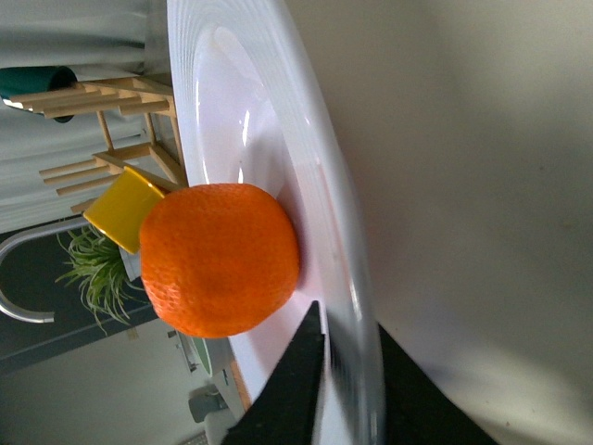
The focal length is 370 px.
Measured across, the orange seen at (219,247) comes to 6 cm.
